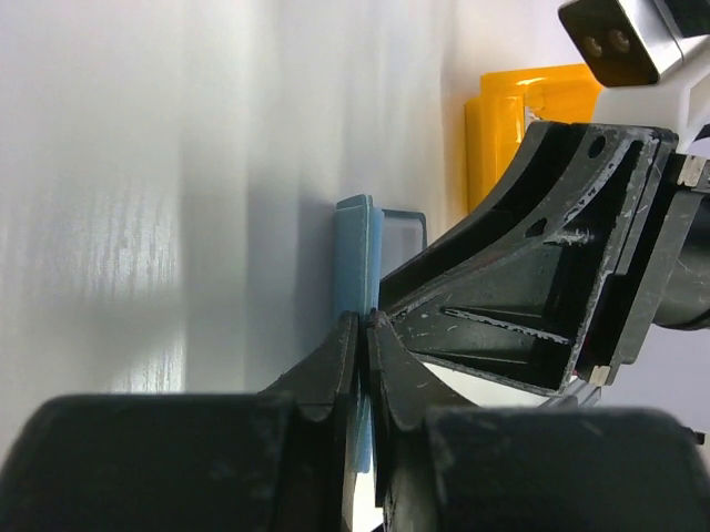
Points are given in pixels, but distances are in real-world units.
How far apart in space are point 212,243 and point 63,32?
7.5cm

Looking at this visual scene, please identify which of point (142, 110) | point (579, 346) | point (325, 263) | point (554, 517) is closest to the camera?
point (554, 517)

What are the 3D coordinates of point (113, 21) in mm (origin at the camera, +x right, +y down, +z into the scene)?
(-74, -74, 129)

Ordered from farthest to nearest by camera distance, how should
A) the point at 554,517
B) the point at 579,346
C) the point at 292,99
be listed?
the point at 292,99, the point at 579,346, the point at 554,517

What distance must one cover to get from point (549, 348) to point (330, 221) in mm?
110

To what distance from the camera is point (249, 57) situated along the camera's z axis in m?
0.167

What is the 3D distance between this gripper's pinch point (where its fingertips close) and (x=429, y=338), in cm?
3.5

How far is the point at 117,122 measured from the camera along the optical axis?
5.16 inches

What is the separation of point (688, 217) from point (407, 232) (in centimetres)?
13.8

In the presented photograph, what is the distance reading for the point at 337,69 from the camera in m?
0.206

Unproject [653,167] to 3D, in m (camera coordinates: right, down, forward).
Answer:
(0.094, -0.032, 0.137)

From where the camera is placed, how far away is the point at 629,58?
157 millimetres

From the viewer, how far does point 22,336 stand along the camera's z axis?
116mm

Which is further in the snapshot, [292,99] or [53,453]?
[292,99]

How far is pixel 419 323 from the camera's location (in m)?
0.169

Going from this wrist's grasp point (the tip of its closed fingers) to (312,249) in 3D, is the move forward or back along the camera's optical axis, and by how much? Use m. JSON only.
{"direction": "forward", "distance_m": 0.050}

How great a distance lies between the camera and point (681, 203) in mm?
140

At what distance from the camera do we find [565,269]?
0.529 ft

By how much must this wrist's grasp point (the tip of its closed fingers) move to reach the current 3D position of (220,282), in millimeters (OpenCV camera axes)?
(-54, -13, 13)

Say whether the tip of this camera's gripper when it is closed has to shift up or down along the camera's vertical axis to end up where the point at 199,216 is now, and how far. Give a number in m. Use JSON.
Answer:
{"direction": "up", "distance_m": 0.037}

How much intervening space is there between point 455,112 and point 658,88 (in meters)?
0.155

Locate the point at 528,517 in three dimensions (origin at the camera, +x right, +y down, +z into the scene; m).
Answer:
(0.011, 0.017, 0.029)

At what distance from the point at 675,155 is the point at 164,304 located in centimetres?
17.3

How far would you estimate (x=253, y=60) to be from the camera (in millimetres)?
168

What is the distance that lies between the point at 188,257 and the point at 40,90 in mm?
63

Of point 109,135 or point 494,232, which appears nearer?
point 109,135
